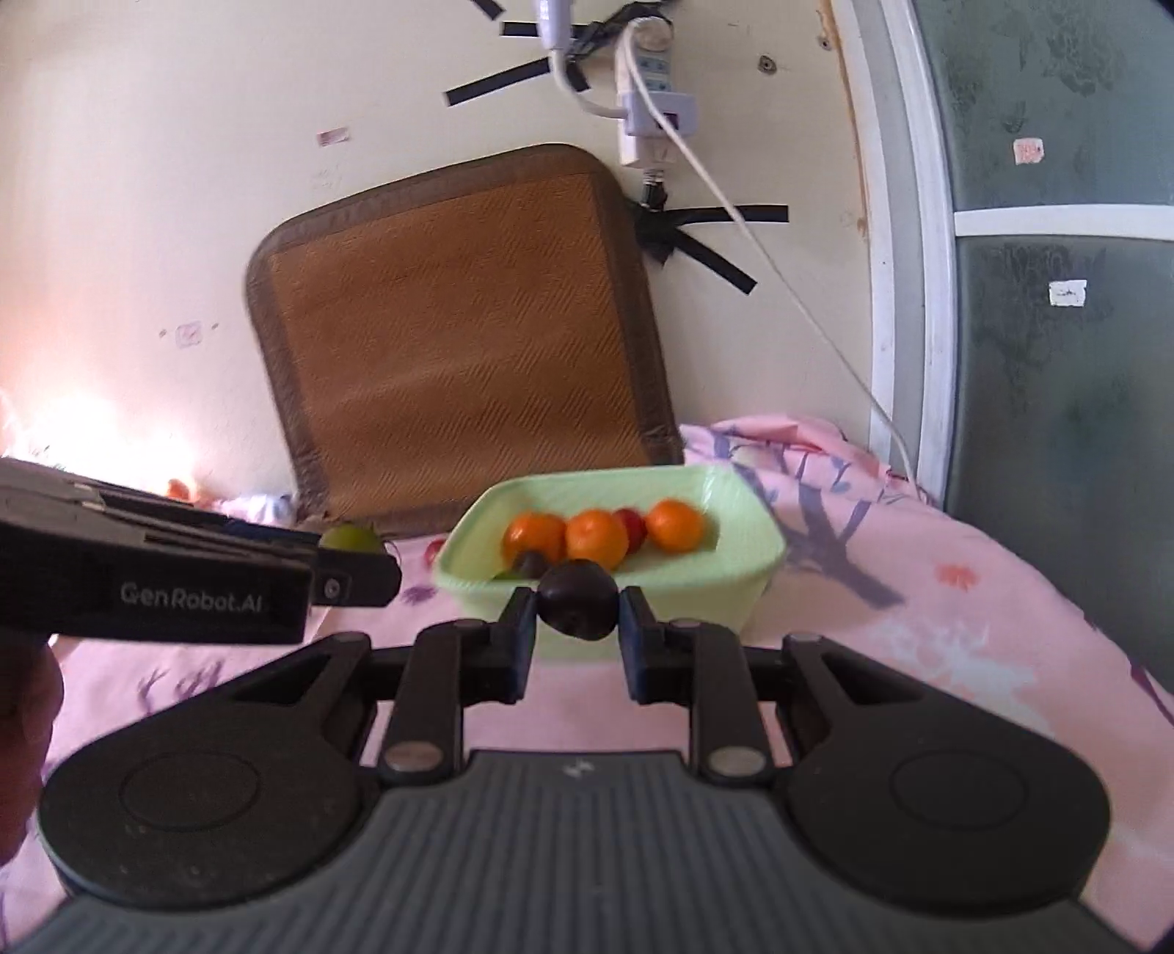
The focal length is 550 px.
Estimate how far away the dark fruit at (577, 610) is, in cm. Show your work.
Physical size ≈ 2.0 cm
Edges: (575, 562), (579, 639)
Size in the image = √((579 - 575)² + (639 - 562)²) = 77 px
Depth = focal length · physical size / size in the image = 550 · 2.0 / 77 = 14.3 cm
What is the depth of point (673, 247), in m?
0.484
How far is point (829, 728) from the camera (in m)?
0.060
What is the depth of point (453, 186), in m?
0.440
